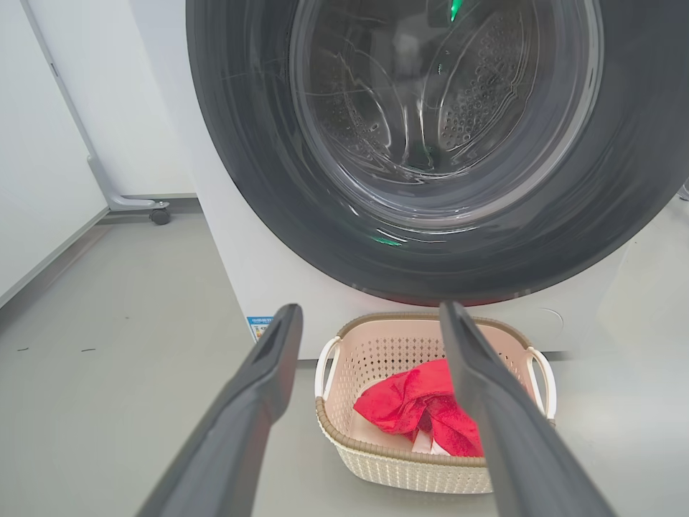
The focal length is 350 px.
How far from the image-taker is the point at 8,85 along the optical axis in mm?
765

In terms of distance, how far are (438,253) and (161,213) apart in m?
0.941

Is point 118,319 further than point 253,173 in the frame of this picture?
Yes

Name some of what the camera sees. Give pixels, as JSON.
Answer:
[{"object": "cream basket", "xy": [401, 453]}]

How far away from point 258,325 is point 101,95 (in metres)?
0.792

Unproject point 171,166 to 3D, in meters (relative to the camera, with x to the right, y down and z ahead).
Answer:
(-0.485, -0.258, 1.022)

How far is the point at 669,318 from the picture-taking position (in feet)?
2.104

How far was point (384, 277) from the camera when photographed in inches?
17.30

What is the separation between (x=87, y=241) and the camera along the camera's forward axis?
3.464ft

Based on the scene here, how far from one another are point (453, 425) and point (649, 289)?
0.627 meters

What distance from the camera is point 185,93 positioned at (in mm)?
378

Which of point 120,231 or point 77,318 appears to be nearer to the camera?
point 77,318

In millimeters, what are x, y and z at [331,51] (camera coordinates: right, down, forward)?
(-13, -219, 371)

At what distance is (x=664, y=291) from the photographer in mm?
701

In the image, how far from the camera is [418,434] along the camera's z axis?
0.435 m

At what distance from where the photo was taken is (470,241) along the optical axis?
0.411 meters

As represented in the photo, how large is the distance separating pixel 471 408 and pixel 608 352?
68.6 centimetres

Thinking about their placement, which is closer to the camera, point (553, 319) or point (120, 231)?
point (553, 319)
